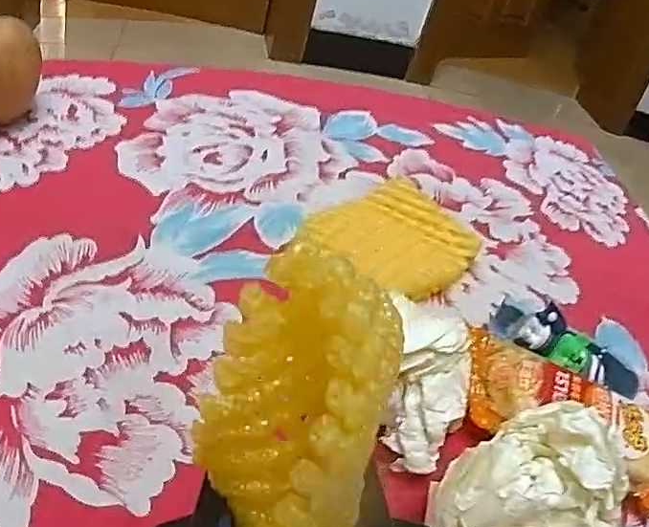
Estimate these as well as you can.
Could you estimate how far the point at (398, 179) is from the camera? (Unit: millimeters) 291 mm.
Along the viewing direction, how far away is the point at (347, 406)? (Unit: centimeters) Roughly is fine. 9 cm.
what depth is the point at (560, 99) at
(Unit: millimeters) 2231 mm.
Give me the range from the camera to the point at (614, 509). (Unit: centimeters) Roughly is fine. 15 cm.
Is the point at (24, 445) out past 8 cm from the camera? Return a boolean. True
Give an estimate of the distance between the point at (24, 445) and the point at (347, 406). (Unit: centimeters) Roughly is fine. 13 cm.
